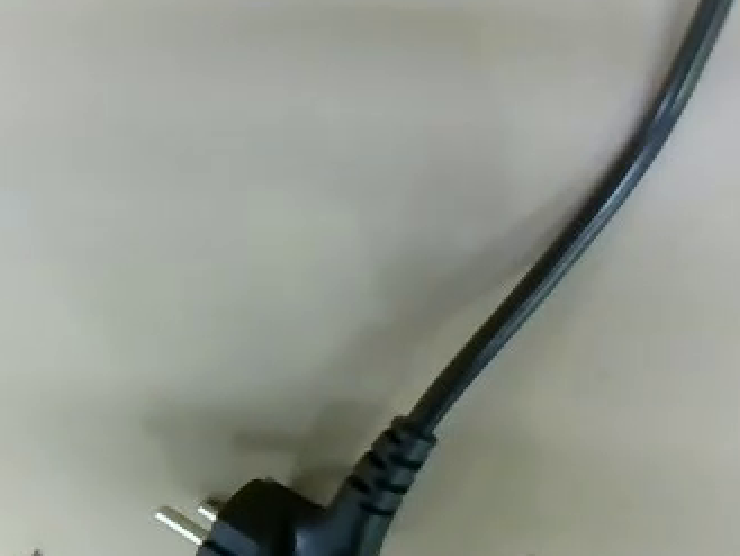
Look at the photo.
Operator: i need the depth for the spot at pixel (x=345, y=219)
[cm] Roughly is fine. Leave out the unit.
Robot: 19
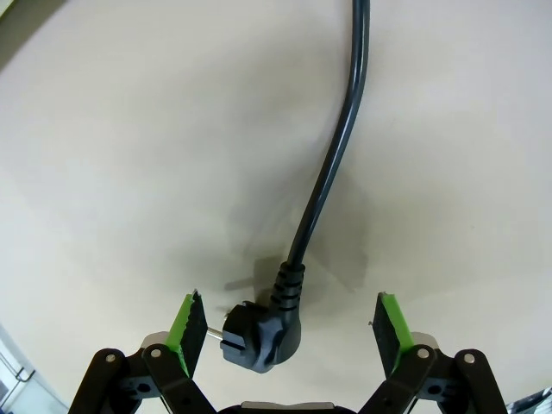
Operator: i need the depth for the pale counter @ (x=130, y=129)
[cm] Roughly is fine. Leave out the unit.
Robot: 14
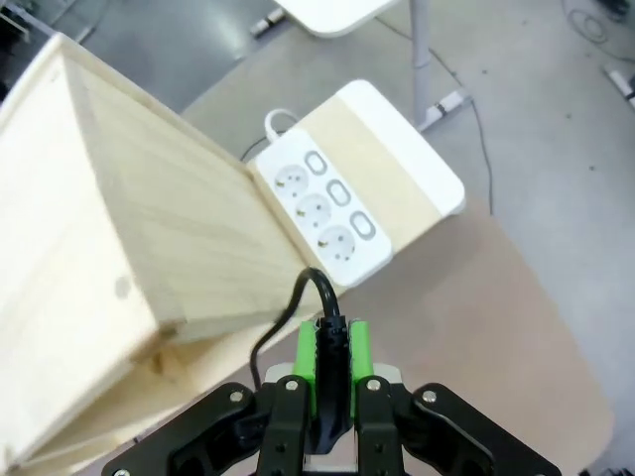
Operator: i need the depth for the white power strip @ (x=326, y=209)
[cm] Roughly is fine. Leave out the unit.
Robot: 36
